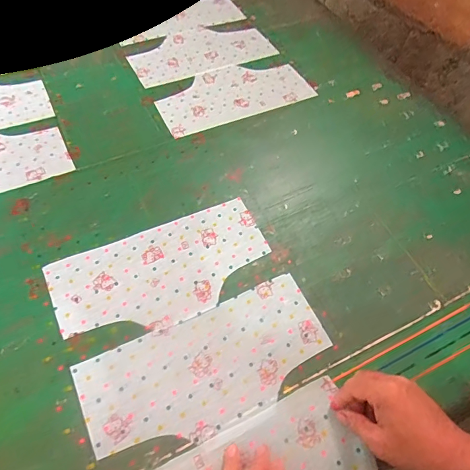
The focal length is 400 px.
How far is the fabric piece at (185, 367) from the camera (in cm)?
52.6
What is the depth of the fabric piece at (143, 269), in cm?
60.1
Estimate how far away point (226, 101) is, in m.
0.846
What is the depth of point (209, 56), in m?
0.925
